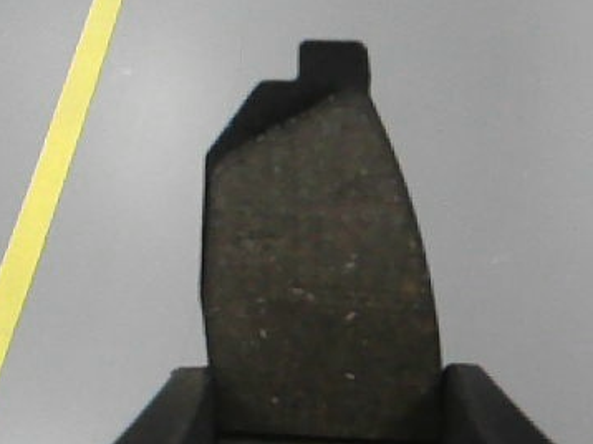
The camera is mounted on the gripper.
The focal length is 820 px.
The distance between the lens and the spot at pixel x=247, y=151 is 0.129 m.
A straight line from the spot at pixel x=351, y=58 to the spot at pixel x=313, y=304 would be 0.043 m long.
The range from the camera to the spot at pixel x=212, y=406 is 0.128 m.
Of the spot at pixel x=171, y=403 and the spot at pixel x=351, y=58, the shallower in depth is the spot at pixel x=171, y=403.
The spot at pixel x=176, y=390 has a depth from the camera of 0.121 m.
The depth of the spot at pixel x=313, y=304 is 0.129 m.
